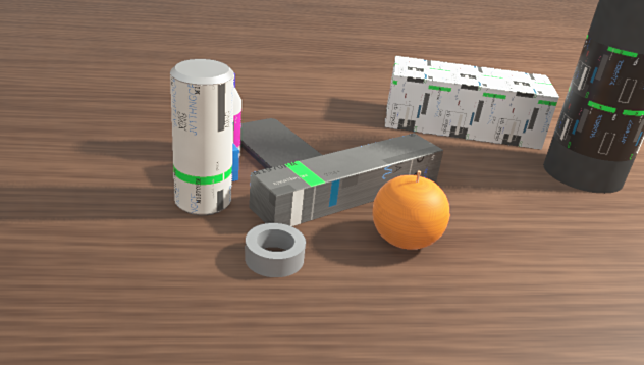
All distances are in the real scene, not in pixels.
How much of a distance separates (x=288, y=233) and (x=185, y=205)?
0.104m

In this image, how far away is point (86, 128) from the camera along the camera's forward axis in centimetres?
66.0

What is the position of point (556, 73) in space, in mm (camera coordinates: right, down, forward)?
(399, -184, 1006)

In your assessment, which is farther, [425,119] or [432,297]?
[425,119]

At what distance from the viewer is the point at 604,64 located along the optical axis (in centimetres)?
59.4

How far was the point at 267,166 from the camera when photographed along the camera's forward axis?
0.614 metres

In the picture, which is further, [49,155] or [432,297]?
[49,155]

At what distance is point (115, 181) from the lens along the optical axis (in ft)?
1.867

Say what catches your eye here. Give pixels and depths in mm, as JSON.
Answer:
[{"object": "box", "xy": [338, 178], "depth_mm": 540}, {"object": "can", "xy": [202, 135], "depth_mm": 488}]

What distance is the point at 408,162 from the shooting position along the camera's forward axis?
23.20 inches

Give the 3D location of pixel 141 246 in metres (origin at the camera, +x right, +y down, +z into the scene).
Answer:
(-0.153, 0.054, 0.486)

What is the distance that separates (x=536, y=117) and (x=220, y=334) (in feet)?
1.598

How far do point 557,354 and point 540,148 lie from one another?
36.1cm

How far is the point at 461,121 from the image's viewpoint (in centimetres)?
72.8

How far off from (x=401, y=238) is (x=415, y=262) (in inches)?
1.12

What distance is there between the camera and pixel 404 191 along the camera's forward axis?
1.619ft

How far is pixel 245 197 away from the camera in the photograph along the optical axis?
0.569 metres
